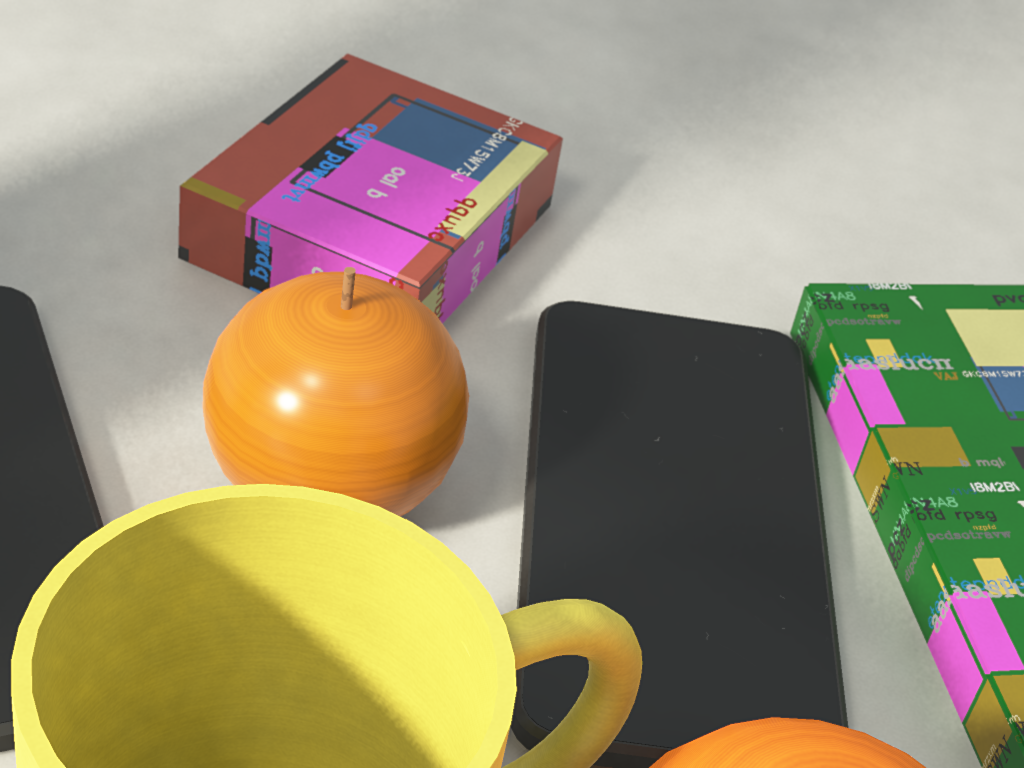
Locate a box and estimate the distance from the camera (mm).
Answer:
(370, 188), 481 mm

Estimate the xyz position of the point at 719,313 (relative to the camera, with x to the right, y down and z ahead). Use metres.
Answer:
(0.059, -0.020, 0.504)

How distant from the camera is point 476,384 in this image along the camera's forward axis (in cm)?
46.6

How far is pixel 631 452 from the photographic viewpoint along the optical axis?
17.38 inches

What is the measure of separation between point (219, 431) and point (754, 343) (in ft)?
0.525

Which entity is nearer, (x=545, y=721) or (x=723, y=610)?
(x=545, y=721)

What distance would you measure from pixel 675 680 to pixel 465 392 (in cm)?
8.0

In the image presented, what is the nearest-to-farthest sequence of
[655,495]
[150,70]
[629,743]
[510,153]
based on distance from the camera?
[629,743], [655,495], [510,153], [150,70]

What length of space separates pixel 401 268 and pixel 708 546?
0.354 ft

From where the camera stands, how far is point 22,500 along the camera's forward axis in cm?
40.0

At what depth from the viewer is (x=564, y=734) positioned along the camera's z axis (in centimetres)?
33.9

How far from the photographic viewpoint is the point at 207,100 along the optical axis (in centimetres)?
55.0

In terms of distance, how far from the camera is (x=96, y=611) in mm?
302

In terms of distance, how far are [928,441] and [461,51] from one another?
9.06 inches

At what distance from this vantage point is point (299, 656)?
0.335 metres

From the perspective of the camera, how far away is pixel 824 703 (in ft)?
1.273

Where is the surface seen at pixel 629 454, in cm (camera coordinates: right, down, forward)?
(2.9, 1.8, 44.1)

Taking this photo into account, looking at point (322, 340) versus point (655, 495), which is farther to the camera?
point (655, 495)
